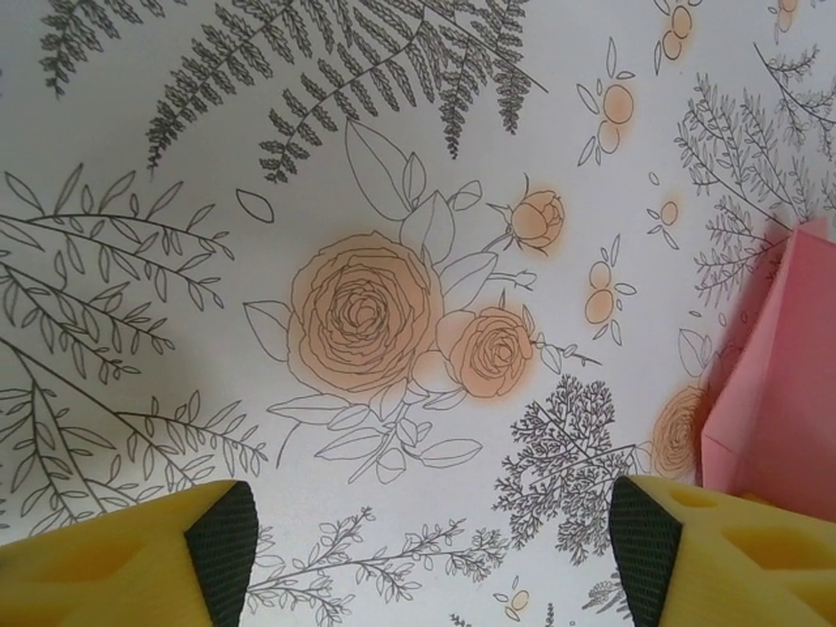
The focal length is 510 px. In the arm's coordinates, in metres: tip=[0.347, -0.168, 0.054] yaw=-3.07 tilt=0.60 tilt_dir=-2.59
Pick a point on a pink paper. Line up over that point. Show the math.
Pink paper: pixel (771, 425)
Spot straight below the gripper: (349, 428)
Offset right in the image ≈ 0.194 m
Offset up in the image ≈ -0.043 m
Image right, in the arm's axes = (cos(yaw), sin(yaw)) = (cos(-3.07), sin(-3.07)) = (-0.997, -0.072)
Image up, in the arm's axes = (-sin(yaw), cos(yaw)) = (0.072, -0.997)
Move = offset right × image right + offset up × image up = 0.194 × (-0.997, -0.072) + (-0.043) × (0.072, -0.997) = (-0.197, 0.029) m
Target = tip + move = (0.347, -0.168) + (-0.197, 0.029) = (0.150, -0.139) m
Distance to move = √((-0.197)² + 0.029²) = 0.199 m
Already lined up (within 0.02 m)? 0.199 ≥ 0.02, so no
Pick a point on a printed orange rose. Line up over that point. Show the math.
Printed orange rose: pixel (367, 303)
Spot straight below the gripper: (349, 428)
Offset right in the image ≈ 0.006 m
Offset up in the image ≈ 0.031 m
Image right, in the arm's axes = (cos(yaw), sin(yaw)) = (cos(-3.07), sin(-3.07)) = (-0.997, -0.072)
Image up, in the arm's axes = (-sin(yaw), cos(yaw)) = (0.072, -0.997)
Move = offset right × image right + offset up × image up = 0.006 × (-0.997, -0.072) + 0.031 × (0.072, -0.997) = (-0.004, -0.031) m
Target = tip + move = (0.347, -0.168) + (-0.004, -0.031) = (0.343, -0.199) m
Distance to move = √((-0.004)² + (-0.031)²) = 0.031 m
Already lined up (within 0.02 m)? 0.031 ≥ 0.02, so no
